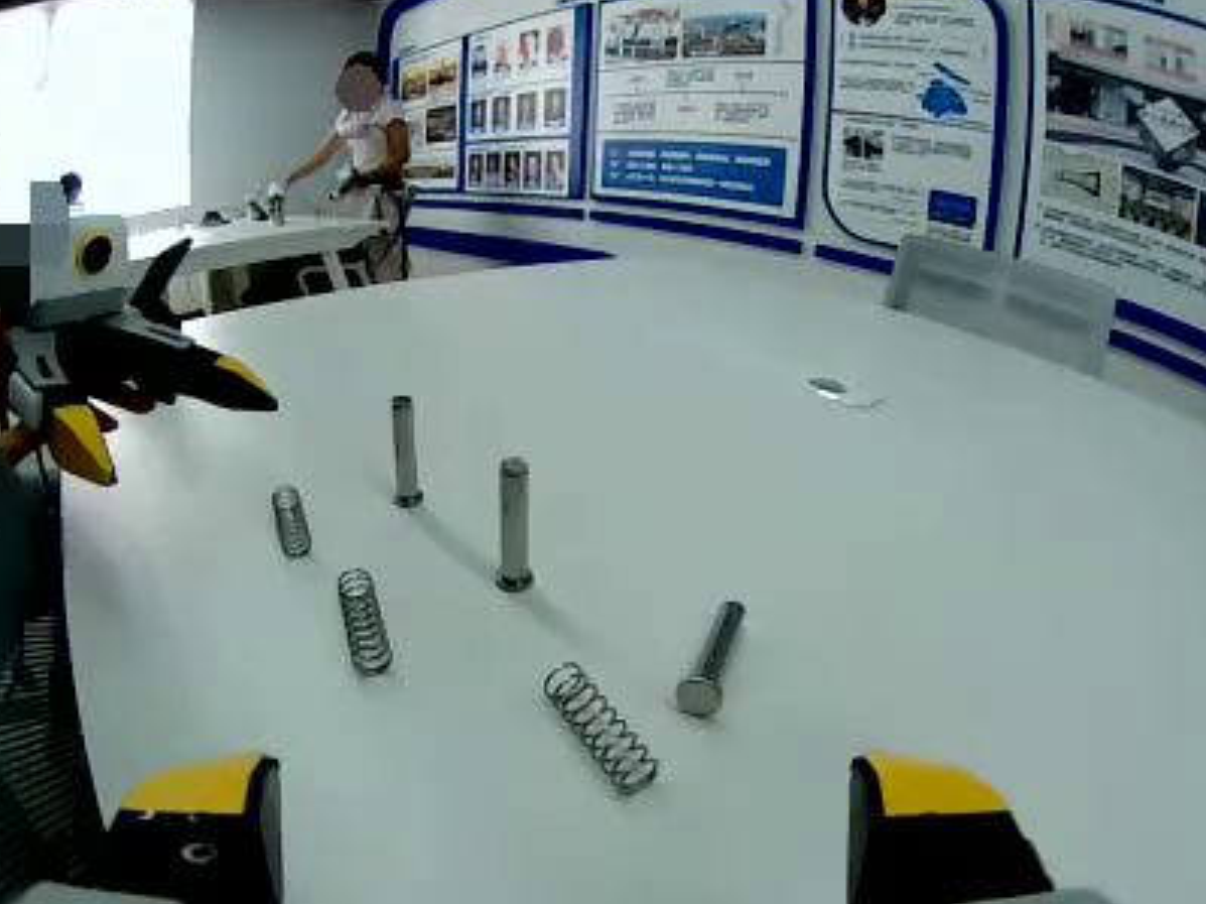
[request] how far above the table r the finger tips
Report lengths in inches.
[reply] 2.4
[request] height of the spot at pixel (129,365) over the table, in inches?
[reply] 3.2
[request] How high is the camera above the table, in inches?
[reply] 6.7
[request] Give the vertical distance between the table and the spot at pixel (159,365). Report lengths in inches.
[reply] 3.2
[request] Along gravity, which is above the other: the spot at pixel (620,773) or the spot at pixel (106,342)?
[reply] spot at pixel (106,342)
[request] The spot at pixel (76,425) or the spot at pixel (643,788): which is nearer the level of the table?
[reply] spot at pixel (643,788)
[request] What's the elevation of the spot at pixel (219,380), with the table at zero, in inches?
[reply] 2.7
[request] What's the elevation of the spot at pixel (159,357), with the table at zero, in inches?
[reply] 3.3
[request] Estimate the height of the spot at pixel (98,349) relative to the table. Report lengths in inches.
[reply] 3.6
